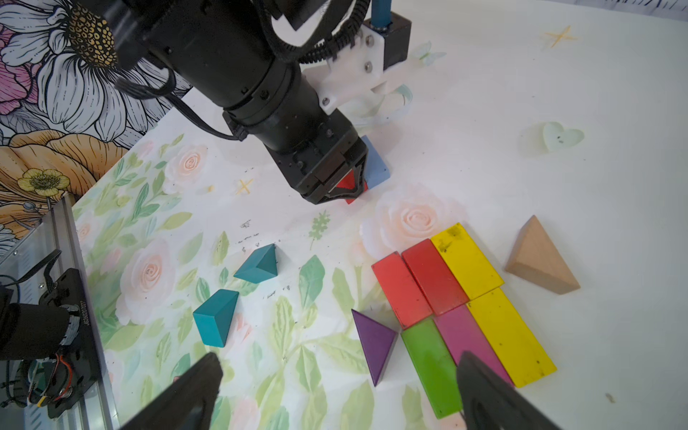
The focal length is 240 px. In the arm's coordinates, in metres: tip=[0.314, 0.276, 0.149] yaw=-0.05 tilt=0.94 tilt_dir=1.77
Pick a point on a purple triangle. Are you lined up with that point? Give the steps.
Purple triangle: pixel (374, 343)
Where the gripper would land if lowered straight down: (382, 353)
Gap right in the image ≈ -0.006 m
Gap up in the image ≈ 0.007 m
Image right, in the arm's axes = (cos(yaw), sin(yaw)) = (cos(-0.05), sin(-0.05)) = (0.999, -0.050)
Image up, in the arm's axes = (-sin(yaw), cos(yaw)) = (0.050, 0.999)
Move = gap right · image right + gap up · image up = -0.006 · (0.999, -0.050) + 0.007 · (0.050, 0.999) = (-0.006, 0.007) m
Goal = tip + move = (0.314, 0.276) + (-0.006, 0.007) = (0.308, 0.283) m
Distance to move = √((-0.006)² + 0.007²) = 0.009 m
Lined up (within 0.02 m)? 0.009 < 0.02, so yes
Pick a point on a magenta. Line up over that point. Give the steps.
Magenta: pixel (466, 334)
Where the gripper would land if lowered straight down: (382, 353)
Gap right in the image ≈ 0.063 m
Gap up in the image ≈ 0.013 m
Image right, in the arm's axes = (cos(yaw), sin(yaw)) = (cos(-0.05), sin(-0.05)) = (0.999, -0.050)
Image up, in the arm's axes = (-sin(yaw), cos(yaw)) = (0.050, 0.999)
Move = gap right · image right + gap up · image up = 0.063 · (0.999, -0.050) + 0.013 · (0.050, 0.999) = (0.064, 0.010) m
Goal = tip + move = (0.314, 0.276) + (0.064, 0.010) = (0.378, 0.286) m
Distance to move = √(0.064² + 0.010²) = 0.065 m
Lined up before the move (within 0.02 m)? 0.065 ≥ 0.02, so no
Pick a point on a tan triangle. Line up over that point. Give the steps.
Tan triangle: pixel (540, 258)
Where the gripper would land if lowered straight down: (382, 353)
Gap right in the image ≈ 0.122 m
Gap up in the image ≈ 0.062 m
Image right, in the arm's axes = (cos(yaw), sin(yaw)) = (cos(-0.05), sin(-0.05)) = (0.999, -0.050)
Image up, in the arm's axes = (-sin(yaw), cos(yaw)) = (0.050, 0.999)
Move = gap right · image right + gap up · image up = 0.122 · (0.999, -0.050) + 0.062 · (0.050, 0.999) = (0.125, 0.056) m
Goal = tip + move = (0.314, 0.276) + (0.125, 0.056) = (0.439, 0.332) m
Distance to move = √(0.125² + 0.056²) = 0.137 m
Lined up before the move (within 0.02 m)? 0.137 ≥ 0.02, so no
